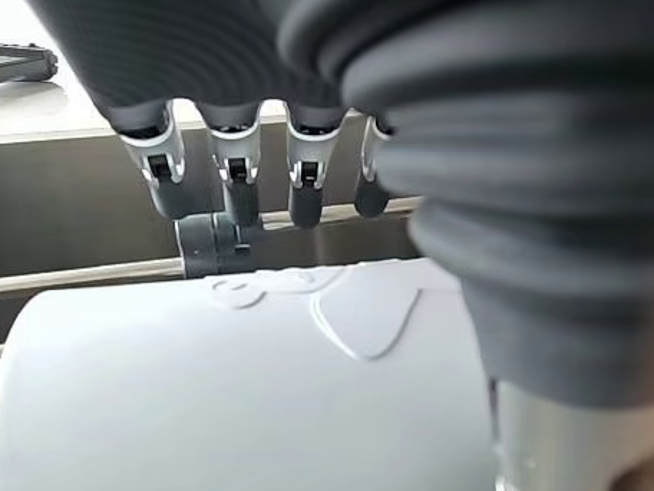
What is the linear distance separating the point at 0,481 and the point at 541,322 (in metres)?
0.09

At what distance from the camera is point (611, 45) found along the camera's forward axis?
46 mm

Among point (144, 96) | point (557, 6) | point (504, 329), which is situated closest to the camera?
point (557, 6)

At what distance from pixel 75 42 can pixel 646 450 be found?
0.379 ft

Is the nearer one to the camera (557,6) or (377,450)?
(557,6)

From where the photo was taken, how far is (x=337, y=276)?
0.327ft

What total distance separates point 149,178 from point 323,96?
81 mm

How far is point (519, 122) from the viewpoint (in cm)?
5.4

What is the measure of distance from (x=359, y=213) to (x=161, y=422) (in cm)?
13.5

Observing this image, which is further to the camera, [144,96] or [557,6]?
[144,96]

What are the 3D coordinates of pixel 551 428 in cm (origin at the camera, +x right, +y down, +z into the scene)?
(3.4, 2.8, 7.0)

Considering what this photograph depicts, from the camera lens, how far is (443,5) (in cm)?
5.3

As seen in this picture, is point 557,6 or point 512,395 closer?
point 557,6

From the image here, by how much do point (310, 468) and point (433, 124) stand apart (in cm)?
5.6

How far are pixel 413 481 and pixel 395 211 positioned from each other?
0.16m

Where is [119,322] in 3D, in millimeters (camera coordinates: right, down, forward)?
(-41, 15, 86)

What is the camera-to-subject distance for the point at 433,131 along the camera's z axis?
62 mm

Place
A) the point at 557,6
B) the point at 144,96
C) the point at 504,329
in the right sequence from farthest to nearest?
the point at 144,96 > the point at 504,329 > the point at 557,6

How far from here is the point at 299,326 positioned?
0.283 ft

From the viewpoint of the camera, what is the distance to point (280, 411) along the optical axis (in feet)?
0.24

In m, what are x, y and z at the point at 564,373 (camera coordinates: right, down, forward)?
(0.034, 0.018, 0.065)

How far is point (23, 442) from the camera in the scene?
0.07 meters

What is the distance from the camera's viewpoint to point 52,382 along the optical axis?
7.6 centimetres
